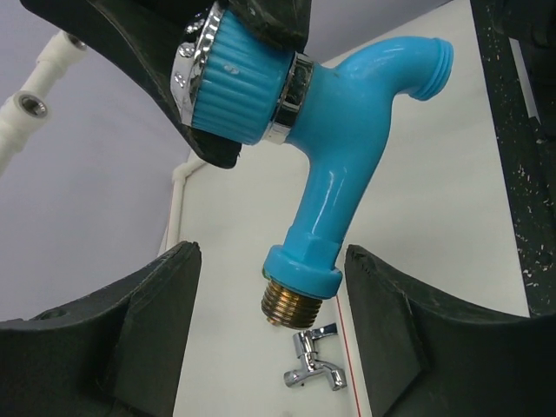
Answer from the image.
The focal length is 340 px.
between the spot at pixel (83, 213) and the spot at pixel (454, 127) which is further from camera
The more distant is the spot at pixel (83, 213).
How much is the distance from the spot at pixel (524, 274) to the spot at pixel (83, 213)? I need it in centimetres.
They're about 74.4cm apart.
What depth would a depth sensor at the camera report for the spot at pixel (11, 274)? I need it in centimetres.
I'd estimate 58.1cm.
is the spot at pixel (445, 148) more distant from the lens than the spot at pixel (104, 104)
No
Depth order question: does the spot at pixel (524, 274) come after the spot at pixel (510, 105) going away from the camera?
No
need distance the spot at pixel (104, 104) to the spot at pixel (11, 274)
I need it in centimetres.
About 40.1cm, straight-line.
